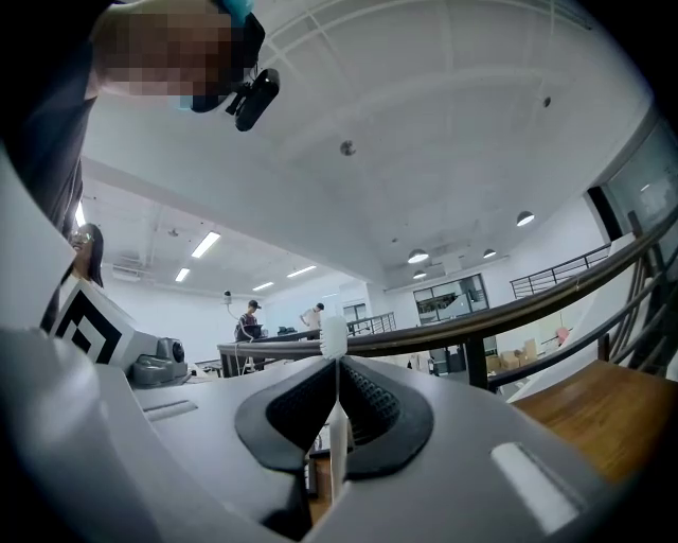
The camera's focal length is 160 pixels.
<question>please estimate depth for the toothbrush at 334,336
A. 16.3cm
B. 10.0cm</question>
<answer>B</answer>
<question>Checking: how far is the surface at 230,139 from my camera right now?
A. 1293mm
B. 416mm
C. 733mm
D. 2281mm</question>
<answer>A</answer>
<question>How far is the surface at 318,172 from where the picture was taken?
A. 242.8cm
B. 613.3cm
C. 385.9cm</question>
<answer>A</answer>
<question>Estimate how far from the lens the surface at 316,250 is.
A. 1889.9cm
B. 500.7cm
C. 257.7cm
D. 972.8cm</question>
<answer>C</answer>
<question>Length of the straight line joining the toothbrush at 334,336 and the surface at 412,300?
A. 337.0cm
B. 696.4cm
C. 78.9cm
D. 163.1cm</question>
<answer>B</answer>
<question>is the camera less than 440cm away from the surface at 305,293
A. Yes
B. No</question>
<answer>B</answer>
